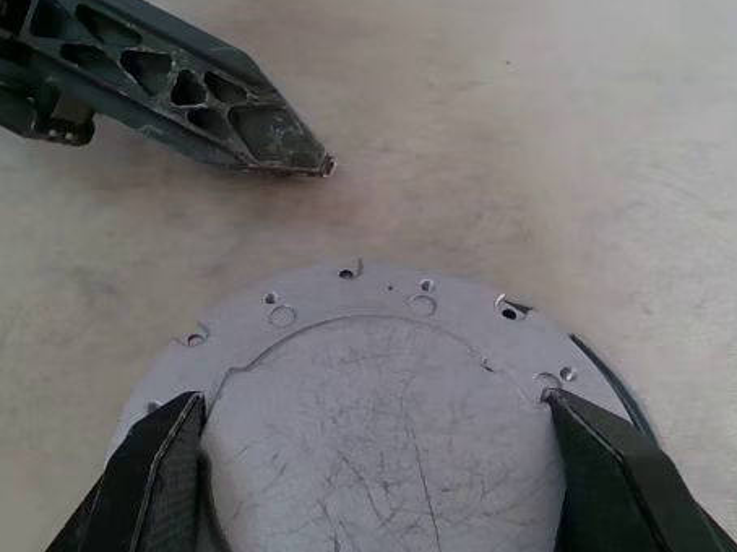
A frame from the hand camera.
**Does pixel x=223, y=138 lie farther from the camera than pixel x=210, y=357?**
yes

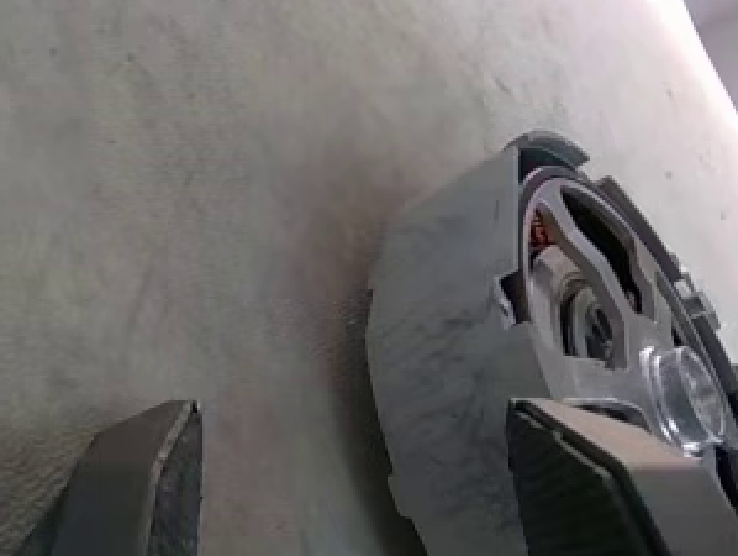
**Does pixel x=480, y=285 lie farther from the camera than pixel x=80, y=290?**
yes

